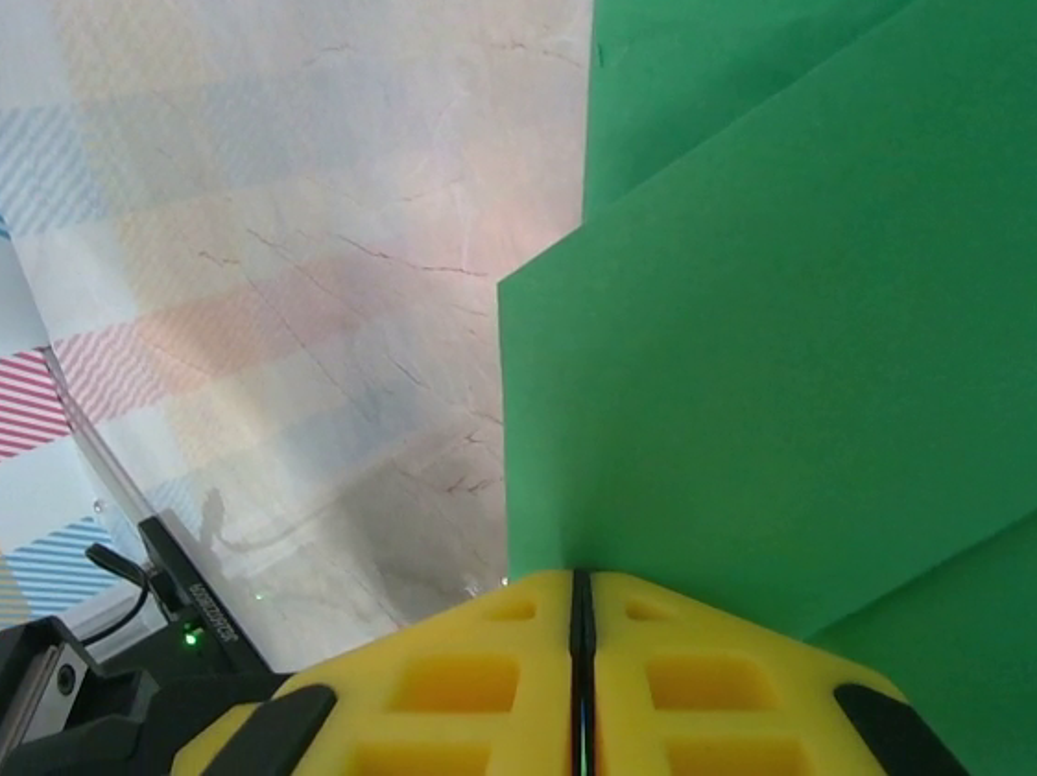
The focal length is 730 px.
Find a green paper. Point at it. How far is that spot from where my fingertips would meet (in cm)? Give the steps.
Where the fingertips would meet: at (584, 609), depth ≈ 9.3 cm
Green paper: at (870, 329), depth ≈ 6.5 cm
Forward = object depth - fingertip depth = 6.5 - 9.3 = -2.8 cm
Right of the fingertips ≈ 2.5 cm
Down from the fingertips ≈ -3.6 cm
Total distance = √(forward² + right² + down²) = √((-2.8)² + 2.5² + (-3.6)²) = 5.2 cm
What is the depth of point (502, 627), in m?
0.074
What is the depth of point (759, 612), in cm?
8.2
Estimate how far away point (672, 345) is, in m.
0.079
